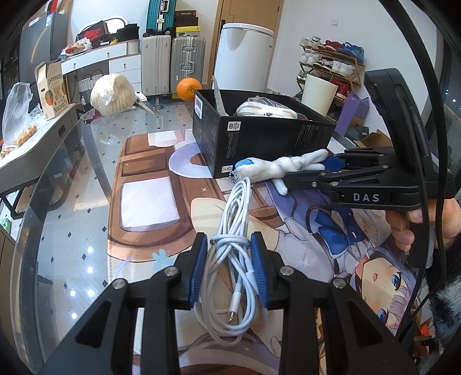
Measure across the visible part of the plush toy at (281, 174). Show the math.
True size ≈ 4.2 cm
Opposite edges: (280, 157), (284, 195)
Size in pixels = √((284 − 280)² + (195 − 157)²) = 38 px
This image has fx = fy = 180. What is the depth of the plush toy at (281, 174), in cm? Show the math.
Distance from the camera = focal length × true size ÷ size in pixels = 180 × 4.2 ÷ 38 = 19.9 cm
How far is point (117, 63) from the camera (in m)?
1.126
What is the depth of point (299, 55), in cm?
160.8
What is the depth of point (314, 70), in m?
1.401
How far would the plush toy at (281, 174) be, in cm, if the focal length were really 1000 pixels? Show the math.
Distance from the camera = focal length × true size ÷ size in pixels = 1000 × 4.2 ÷ 38 = 110.5 cm
